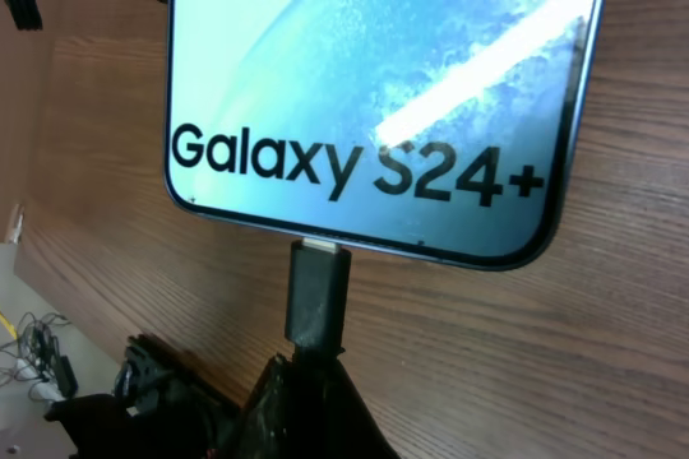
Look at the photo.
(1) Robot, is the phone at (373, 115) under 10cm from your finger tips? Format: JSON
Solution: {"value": true}
